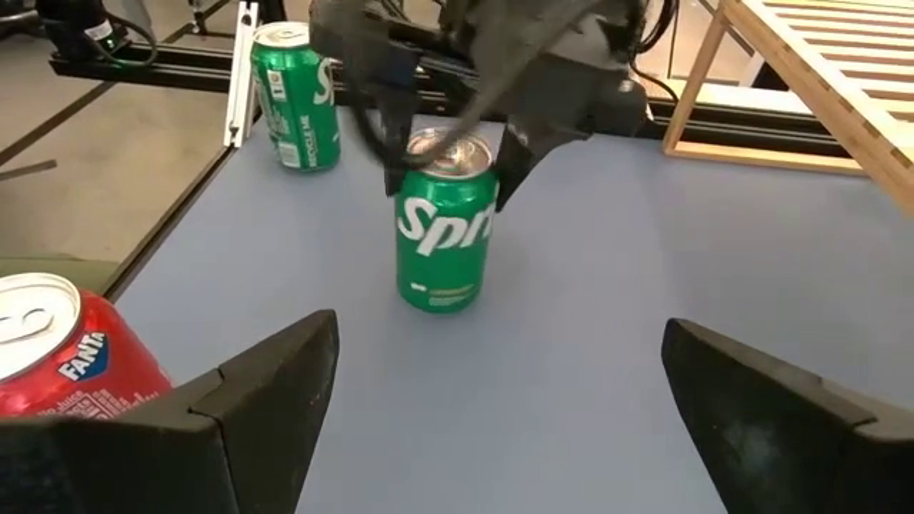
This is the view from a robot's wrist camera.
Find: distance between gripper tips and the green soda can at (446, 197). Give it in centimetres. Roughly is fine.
Approximately 17 cm
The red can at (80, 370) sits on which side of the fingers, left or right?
Left
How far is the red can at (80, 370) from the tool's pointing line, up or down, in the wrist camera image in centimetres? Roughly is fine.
Down: 5 cm
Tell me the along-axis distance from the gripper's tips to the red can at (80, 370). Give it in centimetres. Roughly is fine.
Approximately 5 cm
